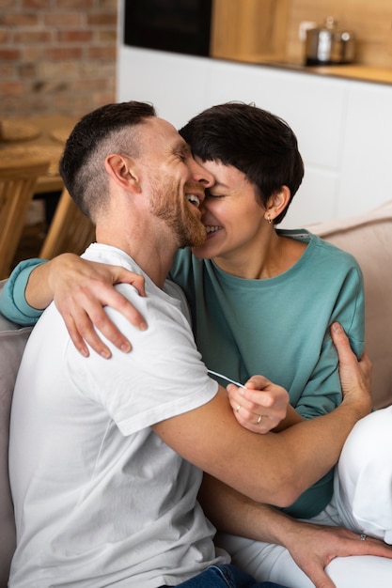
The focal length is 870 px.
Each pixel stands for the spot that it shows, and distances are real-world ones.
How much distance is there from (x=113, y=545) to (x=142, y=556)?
5 centimetres

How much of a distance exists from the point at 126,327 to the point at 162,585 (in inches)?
15.4

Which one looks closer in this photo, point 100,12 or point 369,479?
point 369,479

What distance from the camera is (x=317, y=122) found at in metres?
3.90

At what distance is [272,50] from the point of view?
447 centimetres

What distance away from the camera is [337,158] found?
389 centimetres

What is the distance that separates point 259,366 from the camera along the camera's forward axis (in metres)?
1.63

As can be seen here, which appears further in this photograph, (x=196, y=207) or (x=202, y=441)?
(x=196, y=207)

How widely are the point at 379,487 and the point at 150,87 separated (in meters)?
3.51

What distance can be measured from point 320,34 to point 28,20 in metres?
1.57

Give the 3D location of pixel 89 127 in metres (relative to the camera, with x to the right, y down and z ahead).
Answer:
(-0.18, -0.28, 1.45)

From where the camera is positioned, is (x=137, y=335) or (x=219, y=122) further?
(x=219, y=122)

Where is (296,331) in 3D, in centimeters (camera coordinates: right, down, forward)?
(19, 7, 161)

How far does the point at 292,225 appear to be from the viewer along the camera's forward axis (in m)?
4.12

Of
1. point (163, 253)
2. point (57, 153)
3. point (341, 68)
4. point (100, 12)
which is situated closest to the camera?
point (163, 253)

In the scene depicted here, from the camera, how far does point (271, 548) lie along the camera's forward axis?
1.52 meters

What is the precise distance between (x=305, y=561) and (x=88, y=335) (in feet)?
1.79

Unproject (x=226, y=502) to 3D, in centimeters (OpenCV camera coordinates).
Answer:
(5, 37, 154)

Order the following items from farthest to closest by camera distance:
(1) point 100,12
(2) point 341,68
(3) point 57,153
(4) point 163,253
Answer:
(1) point 100,12 > (2) point 341,68 > (3) point 57,153 > (4) point 163,253

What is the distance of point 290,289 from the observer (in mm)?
1628

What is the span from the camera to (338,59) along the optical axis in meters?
4.14

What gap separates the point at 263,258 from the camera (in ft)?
5.42

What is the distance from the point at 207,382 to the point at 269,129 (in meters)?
0.55
